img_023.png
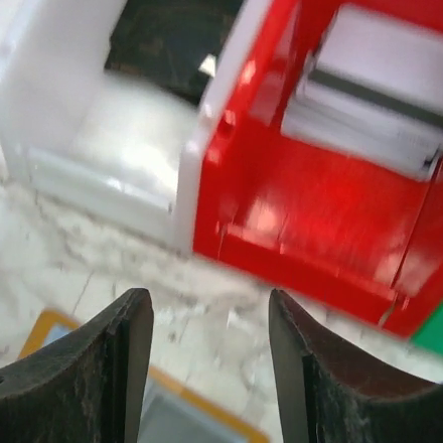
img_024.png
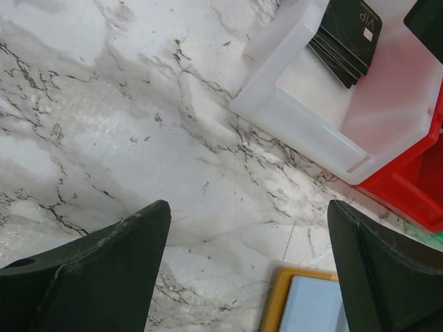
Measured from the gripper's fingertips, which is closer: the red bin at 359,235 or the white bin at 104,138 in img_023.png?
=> red bin
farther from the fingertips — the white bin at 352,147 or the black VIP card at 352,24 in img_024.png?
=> black VIP card
